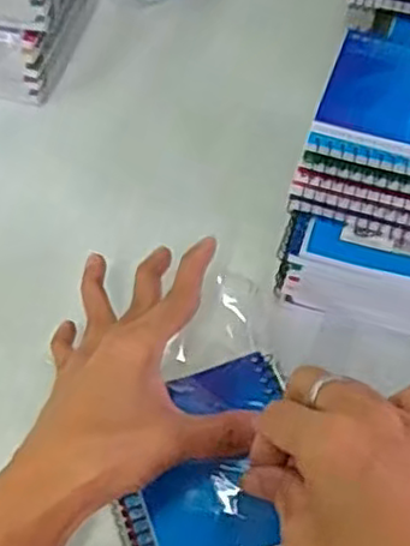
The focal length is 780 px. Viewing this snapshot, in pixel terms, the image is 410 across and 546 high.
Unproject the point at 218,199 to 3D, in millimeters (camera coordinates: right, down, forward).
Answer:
(8, -48, 557)

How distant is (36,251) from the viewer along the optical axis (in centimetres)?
51.2

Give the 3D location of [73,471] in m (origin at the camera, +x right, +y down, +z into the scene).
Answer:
(-0.053, 0.080, 0.307)

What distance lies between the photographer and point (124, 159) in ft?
1.84

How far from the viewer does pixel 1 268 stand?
503 millimetres

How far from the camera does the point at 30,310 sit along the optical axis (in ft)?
1.57

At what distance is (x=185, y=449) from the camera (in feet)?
1.13

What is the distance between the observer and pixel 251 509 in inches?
13.63

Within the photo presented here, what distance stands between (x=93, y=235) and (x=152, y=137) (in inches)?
3.72

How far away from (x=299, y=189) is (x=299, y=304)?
0.244ft

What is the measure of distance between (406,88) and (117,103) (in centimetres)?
22.7

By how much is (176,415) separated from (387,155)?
0.573 feet

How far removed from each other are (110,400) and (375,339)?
206mm

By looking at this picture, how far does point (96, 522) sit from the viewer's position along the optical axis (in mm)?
395

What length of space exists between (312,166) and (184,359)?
0.13m

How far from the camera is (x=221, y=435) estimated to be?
0.35 meters

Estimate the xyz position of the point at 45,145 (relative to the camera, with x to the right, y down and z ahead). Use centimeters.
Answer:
(-11.6, -9.0, 57.2)

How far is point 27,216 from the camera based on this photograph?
1.746 feet
